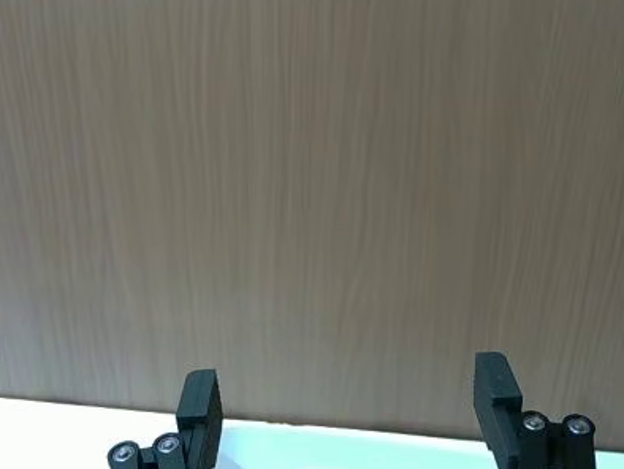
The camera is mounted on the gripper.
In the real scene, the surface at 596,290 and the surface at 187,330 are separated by 30.4 cm, point to point.
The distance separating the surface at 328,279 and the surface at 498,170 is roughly 14.4 cm.
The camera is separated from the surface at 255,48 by 38.0 cm.
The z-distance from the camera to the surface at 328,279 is 45.7 cm.
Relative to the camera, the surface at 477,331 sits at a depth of 46.3 cm.
